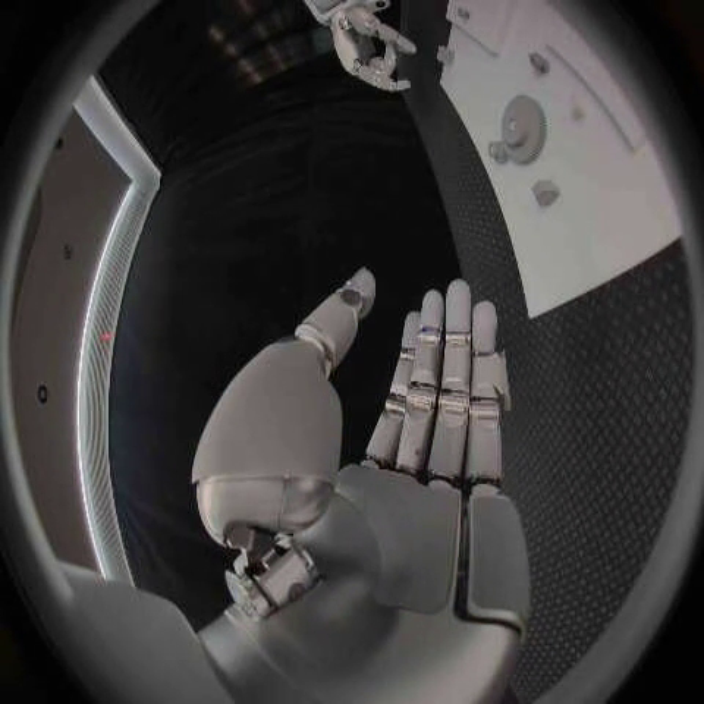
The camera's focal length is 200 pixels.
Query: Who's closer to the camera, point column 467, row 254 or point column 533, row 374?
Result: Point column 533, row 374
Query: Which is closer to the camera if you compare point column 449, row 203 and point column 519, row 324?
Result: Point column 519, row 324
Query: Point column 481, row 253 is it farther from camera than point column 503, row 245?
Result: Yes
Query: Point column 531, row 355 is less than 9 centimetres from camera, true?
Result: No
